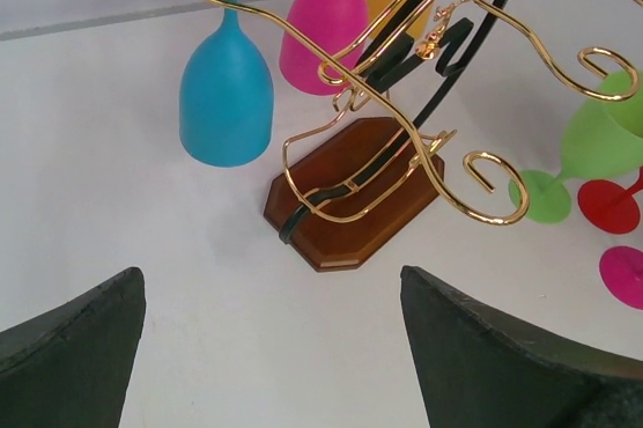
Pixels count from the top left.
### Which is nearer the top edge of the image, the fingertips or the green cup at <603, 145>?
the green cup at <603, 145>

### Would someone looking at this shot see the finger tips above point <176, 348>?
yes

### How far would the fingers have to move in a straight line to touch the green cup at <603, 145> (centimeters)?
40.1

